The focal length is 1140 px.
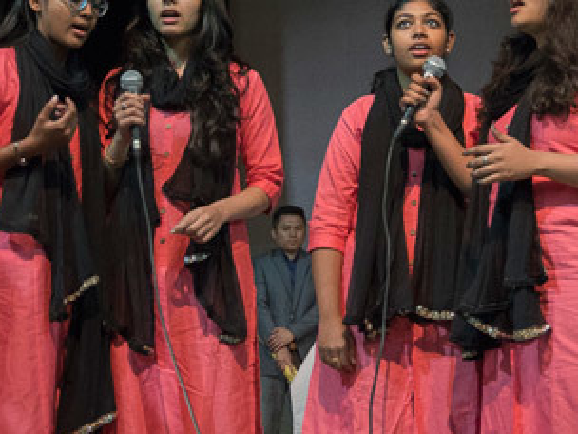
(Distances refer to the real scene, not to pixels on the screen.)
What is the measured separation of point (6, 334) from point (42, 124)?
0.43m

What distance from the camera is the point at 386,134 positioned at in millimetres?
2470

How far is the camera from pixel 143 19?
8.83 ft

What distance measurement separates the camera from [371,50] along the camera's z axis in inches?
291

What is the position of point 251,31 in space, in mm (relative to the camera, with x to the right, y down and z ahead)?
(-238, -1211, 7497)

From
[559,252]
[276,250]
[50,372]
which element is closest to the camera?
[559,252]

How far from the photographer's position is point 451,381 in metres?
2.30

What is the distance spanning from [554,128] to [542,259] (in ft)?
0.82

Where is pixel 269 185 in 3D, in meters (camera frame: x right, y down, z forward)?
(-0.04, -0.07, 2.61)

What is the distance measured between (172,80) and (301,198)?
482 cm

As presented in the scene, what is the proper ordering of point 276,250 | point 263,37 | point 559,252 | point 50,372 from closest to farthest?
point 559,252 < point 50,372 < point 276,250 < point 263,37

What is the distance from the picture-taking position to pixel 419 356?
235cm

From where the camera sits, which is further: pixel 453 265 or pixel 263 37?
pixel 263 37

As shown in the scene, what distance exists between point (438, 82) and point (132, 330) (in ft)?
2.72

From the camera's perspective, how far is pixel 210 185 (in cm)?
251

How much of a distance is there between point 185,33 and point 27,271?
65 cm

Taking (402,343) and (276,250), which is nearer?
(402,343)

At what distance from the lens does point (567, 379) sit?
1.94m

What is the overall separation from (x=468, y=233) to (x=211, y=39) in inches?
31.4

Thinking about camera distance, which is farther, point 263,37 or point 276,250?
point 263,37

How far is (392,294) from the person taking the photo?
7.68ft

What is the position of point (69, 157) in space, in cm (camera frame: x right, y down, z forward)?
(-47, -13, 252)

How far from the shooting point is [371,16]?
24.3 feet
